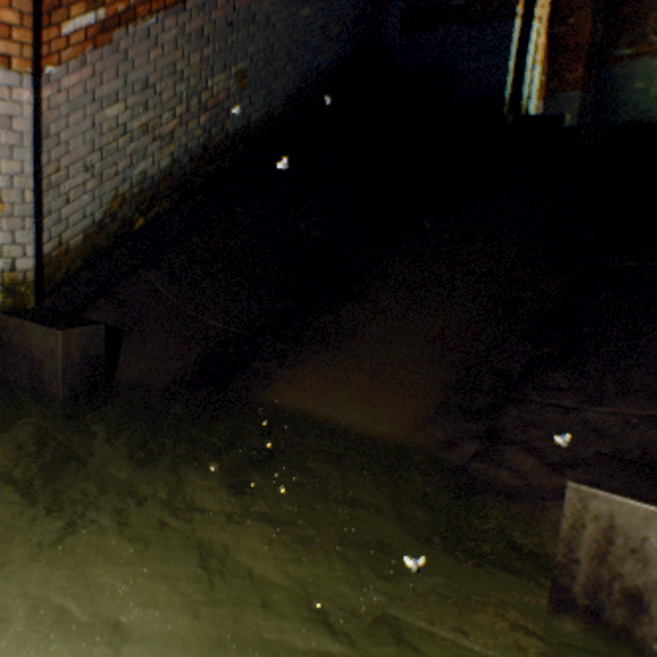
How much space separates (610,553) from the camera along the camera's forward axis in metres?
2.14

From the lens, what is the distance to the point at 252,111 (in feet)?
20.1

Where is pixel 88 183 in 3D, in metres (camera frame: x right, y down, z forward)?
(-1.87, -1.13, 4.62)

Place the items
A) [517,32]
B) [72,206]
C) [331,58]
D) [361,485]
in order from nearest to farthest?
[361,485], [72,206], [331,58], [517,32]

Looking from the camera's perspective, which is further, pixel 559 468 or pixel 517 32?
pixel 517 32

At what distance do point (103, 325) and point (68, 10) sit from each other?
2297mm

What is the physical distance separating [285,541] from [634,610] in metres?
1.51

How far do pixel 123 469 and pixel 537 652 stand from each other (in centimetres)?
223

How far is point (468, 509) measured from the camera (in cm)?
300

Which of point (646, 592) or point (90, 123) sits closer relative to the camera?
point (646, 592)

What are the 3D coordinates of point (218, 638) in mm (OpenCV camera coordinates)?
(-456, 1242, 2516)

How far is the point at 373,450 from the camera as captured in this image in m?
3.54

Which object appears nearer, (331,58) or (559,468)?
(559,468)

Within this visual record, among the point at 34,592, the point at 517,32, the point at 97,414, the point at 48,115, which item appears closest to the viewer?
the point at 34,592

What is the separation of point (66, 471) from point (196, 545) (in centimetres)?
93

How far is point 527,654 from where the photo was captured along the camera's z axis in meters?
2.41

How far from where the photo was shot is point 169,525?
3.29 meters

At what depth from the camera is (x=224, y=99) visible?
5.76m

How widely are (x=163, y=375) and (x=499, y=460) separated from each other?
7.18 ft

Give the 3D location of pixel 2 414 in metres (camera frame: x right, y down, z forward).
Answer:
(-2.09, 0.55, 3.76)

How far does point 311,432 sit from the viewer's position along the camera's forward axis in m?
3.72

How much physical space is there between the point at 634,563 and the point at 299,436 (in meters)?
1.94

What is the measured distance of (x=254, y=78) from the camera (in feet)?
19.9
